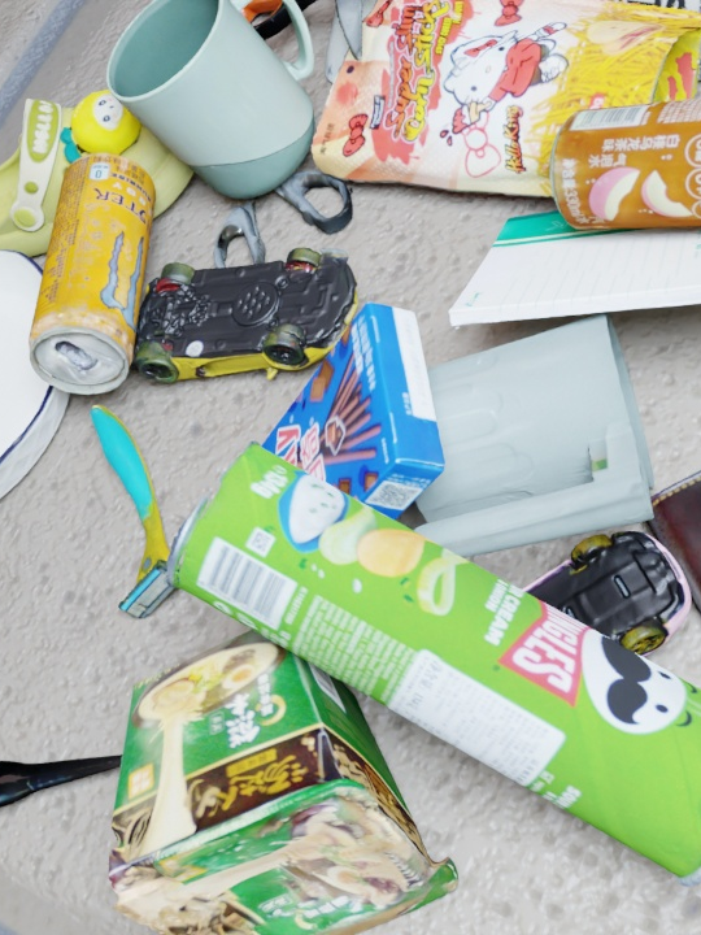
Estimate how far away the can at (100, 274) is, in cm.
69.8
